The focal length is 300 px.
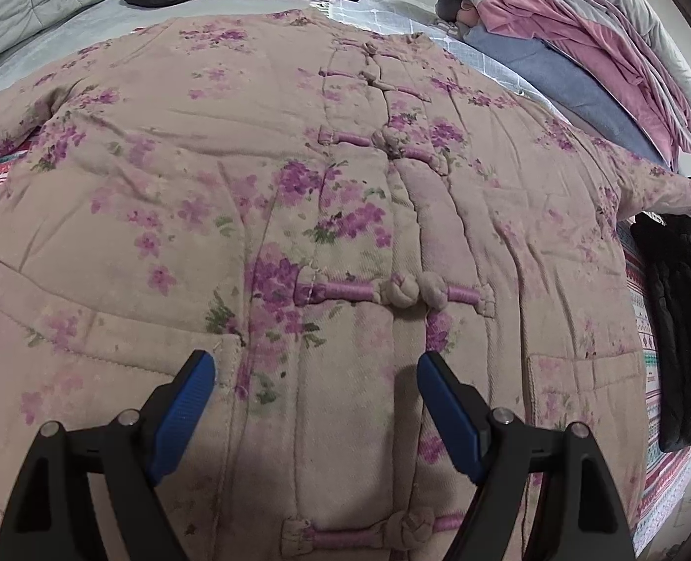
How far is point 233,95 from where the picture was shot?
165 millimetres

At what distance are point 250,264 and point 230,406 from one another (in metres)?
0.059

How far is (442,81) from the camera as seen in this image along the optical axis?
0.268m

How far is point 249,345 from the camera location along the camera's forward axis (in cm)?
11.0

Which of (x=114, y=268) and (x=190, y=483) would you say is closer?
(x=190, y=483)

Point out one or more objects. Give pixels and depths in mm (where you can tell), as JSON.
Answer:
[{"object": "black garment", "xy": [681, 321]}, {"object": "large beige padded jacket", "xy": [239, 202], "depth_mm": 134}]

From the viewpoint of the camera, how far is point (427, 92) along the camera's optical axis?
0.790ft

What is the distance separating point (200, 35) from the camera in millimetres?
209

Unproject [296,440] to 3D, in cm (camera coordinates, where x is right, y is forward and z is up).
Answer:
(-1.7, 9.9, -5.9)

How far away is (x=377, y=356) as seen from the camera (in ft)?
0.396

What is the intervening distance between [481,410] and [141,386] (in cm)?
11.8

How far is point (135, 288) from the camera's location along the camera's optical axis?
0.104 metres

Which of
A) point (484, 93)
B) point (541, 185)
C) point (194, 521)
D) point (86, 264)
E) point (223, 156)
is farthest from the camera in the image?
point (484, 93)

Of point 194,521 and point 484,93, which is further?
point 484,93

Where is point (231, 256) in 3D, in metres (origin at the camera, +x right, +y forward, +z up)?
(-0.049, 0.123, 0.011)

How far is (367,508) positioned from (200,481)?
6.4 centimetres

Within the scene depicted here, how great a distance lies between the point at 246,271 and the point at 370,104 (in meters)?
0.162

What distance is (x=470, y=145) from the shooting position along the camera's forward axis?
20.6cm
